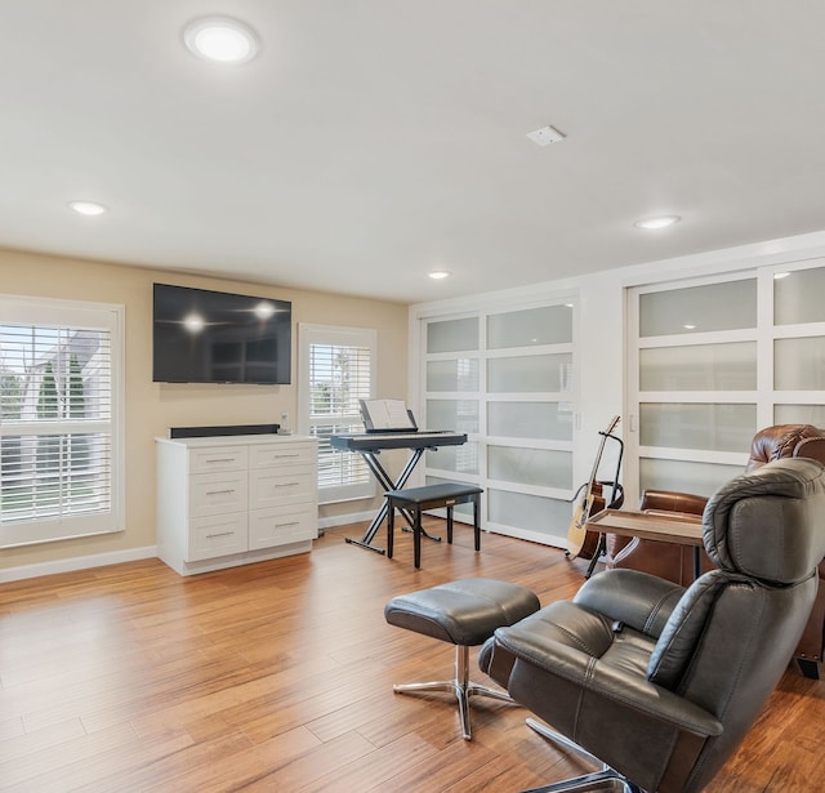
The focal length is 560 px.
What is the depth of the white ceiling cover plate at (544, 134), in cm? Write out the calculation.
Edge pixels: (526, 134), (566, 137)
True span ≈ 14.6 cm
Apparent span = √((566 − 526)² + (137 − 134)²) = 40 px
Distance = focal length × true span ÷ apparent span = 560 × 14.6 ÷ 40 = 204.4 cm
